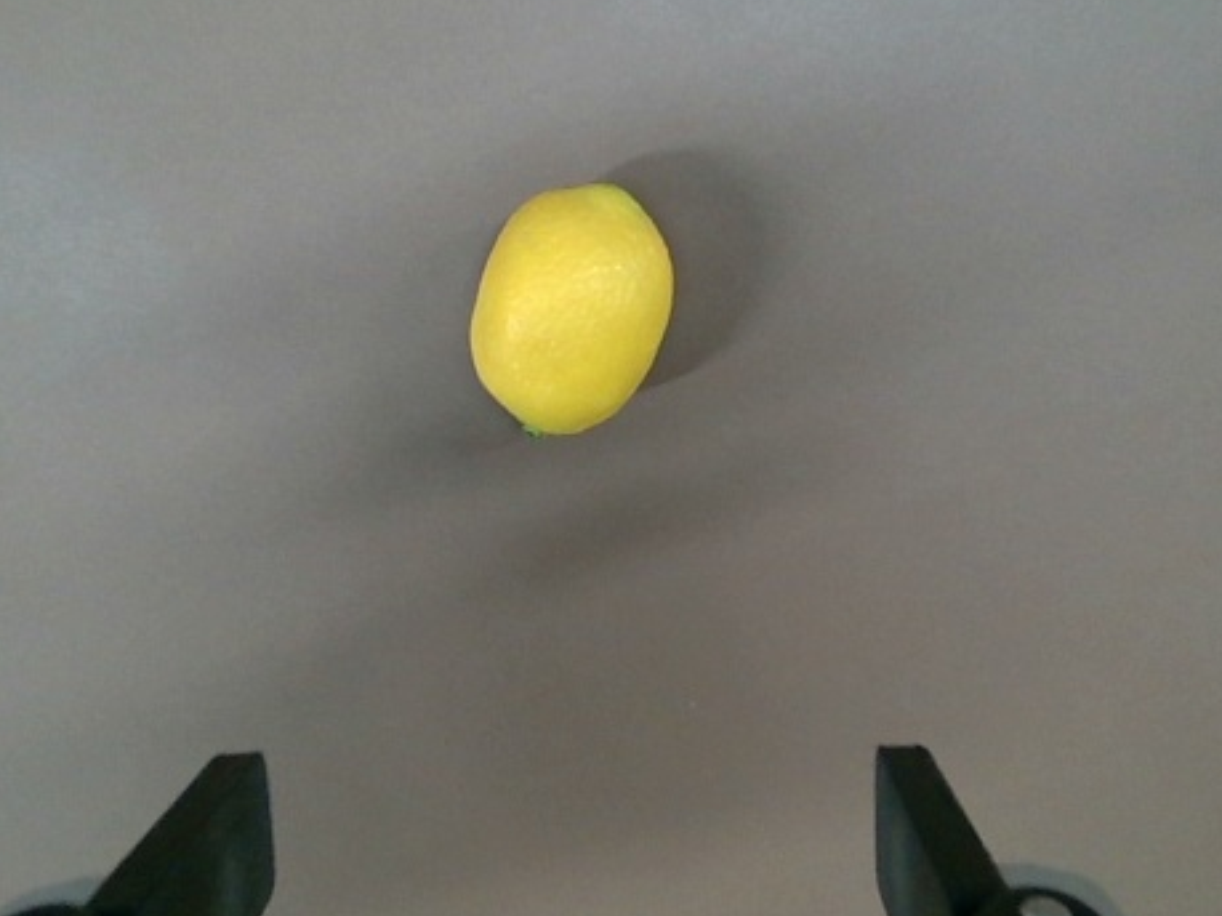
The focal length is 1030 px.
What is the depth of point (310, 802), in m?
0.46
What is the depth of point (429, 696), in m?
0.44
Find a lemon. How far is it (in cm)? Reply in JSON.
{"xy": [573, 296], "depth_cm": 31.7}
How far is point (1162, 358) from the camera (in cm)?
36.9
